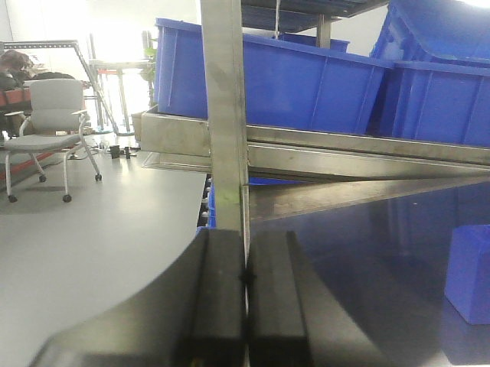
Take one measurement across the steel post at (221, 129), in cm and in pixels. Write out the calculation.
Actual span ~ 6.3 cm
Edges: (208, 130), (245, 128)
Apparent span = sqrt((245 - 208)**2 + (130 - 128)**2) = 37 px
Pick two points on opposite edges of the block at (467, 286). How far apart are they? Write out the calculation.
Actual span ~ 8.2 cm
Edges: (467, 225), (467, 323)
Apparent span = 323 - 225 = 98 px
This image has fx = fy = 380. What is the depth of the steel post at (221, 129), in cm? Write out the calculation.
Distance = focal length * actual span / apparent span = 380 * 6.3 / 37 = 64.7 cm
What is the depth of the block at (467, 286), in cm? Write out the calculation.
Distance = focal length * actual span / apparent span = 380 * 8.2 / 98 = 31.8 cm
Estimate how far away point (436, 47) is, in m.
0.961
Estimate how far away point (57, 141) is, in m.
2.489
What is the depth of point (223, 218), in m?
0.666
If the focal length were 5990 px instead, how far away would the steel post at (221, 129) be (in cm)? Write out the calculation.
Distance = focal length * actual span / apparent span = 5990 * 6.3 / 37 = 1019.9 cm
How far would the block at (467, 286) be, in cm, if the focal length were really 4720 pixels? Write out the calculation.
Distance = focal length * actual span / apparent span = 4720 * 8.2 / 98 = 394.9 cm
